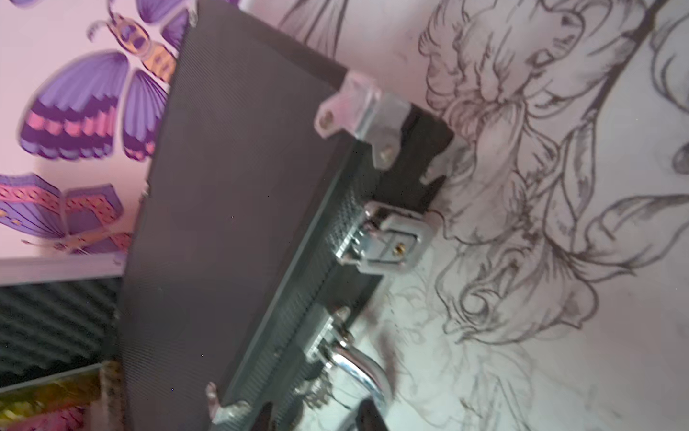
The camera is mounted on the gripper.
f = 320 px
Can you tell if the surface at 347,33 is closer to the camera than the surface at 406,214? nope
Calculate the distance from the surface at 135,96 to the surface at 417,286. 15.4 inches
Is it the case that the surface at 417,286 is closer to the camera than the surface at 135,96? yep
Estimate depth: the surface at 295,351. 5.8 inches
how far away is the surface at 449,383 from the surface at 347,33 7.3 inches
